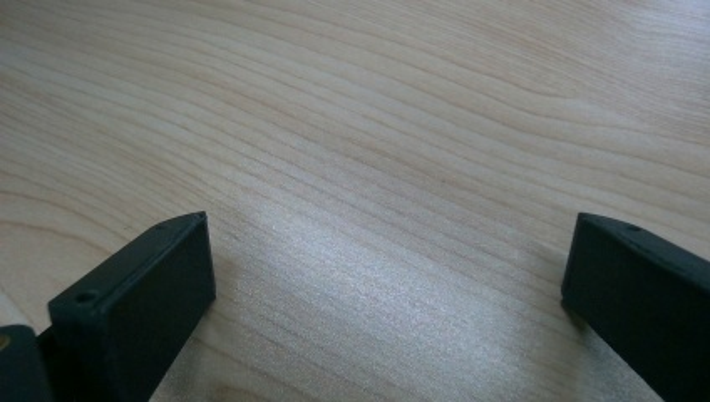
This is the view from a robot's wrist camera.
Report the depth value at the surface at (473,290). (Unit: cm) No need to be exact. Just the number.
10
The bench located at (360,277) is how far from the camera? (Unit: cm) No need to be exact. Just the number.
10
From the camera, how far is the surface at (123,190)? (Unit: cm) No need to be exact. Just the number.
11
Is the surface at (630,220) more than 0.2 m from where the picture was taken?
no
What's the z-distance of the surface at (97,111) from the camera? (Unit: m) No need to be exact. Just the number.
0.13
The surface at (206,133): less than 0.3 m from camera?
yes
